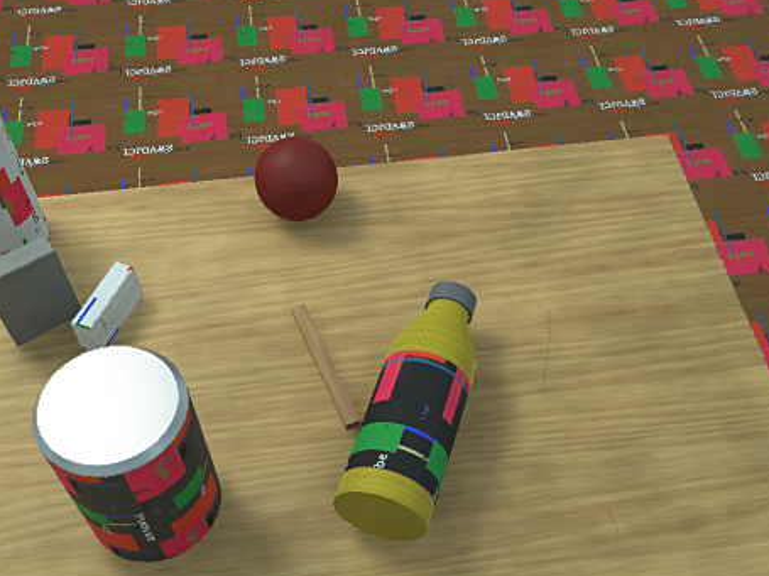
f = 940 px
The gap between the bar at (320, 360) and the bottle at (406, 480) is 12 millimetres.
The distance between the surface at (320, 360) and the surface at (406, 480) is 127 millimetres.
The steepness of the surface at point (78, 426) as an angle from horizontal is 0°.
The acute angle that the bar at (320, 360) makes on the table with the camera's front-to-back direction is 22°.
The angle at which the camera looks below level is 51°.
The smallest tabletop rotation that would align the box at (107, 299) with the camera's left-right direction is 68°.
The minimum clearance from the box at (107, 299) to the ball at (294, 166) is 98 millimetres.
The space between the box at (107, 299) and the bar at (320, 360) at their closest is 100 millimetres.
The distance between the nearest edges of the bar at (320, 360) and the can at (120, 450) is 81 millimetres.
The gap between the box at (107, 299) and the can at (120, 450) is 78 millimetres.
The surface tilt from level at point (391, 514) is 90°.
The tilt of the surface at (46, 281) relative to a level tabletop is 90°.
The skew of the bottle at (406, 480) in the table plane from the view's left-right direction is 73°.
